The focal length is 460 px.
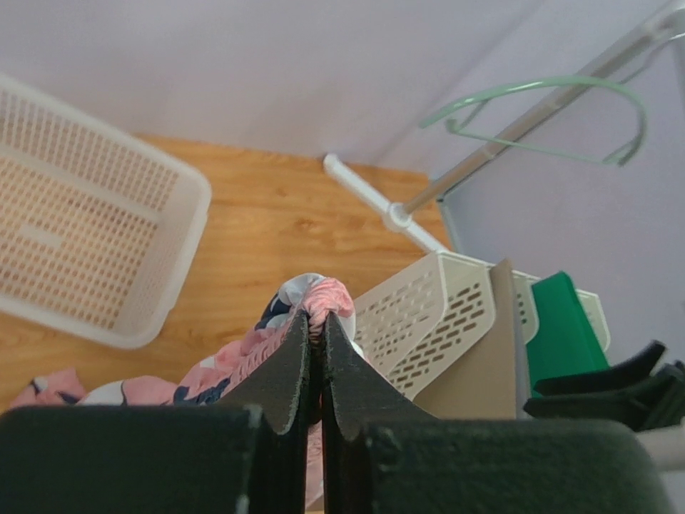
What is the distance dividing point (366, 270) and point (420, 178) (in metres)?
0.318

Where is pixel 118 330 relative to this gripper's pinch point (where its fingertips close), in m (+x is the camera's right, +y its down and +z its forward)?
(-0.277, 0.072, 0.422)

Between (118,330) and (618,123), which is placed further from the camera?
(618,123)

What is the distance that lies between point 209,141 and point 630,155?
71.9 cm

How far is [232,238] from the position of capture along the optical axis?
0.740 meters

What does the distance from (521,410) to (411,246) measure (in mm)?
503

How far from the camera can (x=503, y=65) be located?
787mm

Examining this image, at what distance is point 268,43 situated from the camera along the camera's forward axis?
62.7 centimetres

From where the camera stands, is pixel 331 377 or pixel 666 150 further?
pixel 666 150

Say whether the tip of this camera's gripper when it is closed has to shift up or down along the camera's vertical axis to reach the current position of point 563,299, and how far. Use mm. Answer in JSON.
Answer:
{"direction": "down", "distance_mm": 34}

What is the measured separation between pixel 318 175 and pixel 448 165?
13.36 inches

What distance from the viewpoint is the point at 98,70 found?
596 millimetres

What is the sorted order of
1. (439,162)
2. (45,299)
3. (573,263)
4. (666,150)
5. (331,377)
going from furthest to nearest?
(439,162) > (573,263) > (666,150) > (45,299) > (331,377)

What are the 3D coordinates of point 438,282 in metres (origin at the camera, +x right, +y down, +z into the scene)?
(0.113, 0.030, 0.555)

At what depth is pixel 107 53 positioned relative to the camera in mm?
576

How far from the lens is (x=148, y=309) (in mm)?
545

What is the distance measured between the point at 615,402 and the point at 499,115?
67.6 centimetres

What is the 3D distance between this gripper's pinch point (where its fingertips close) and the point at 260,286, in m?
0.595

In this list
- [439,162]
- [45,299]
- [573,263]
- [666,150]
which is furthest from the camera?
[439,162]

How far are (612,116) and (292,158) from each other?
1.893 feet

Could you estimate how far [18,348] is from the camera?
0.522 meters

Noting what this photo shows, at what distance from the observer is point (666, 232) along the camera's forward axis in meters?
0.771

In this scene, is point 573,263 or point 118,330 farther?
point 573,263

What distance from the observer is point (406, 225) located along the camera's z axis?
93.8 centimetres

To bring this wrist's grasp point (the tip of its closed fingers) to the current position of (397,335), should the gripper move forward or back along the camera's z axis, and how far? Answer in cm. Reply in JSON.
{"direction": "forward", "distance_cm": 44.8}

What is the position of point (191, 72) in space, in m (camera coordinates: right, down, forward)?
(-0.212, -0.259, 0.641)

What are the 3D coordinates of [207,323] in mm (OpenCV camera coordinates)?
(-196, 96, 659)
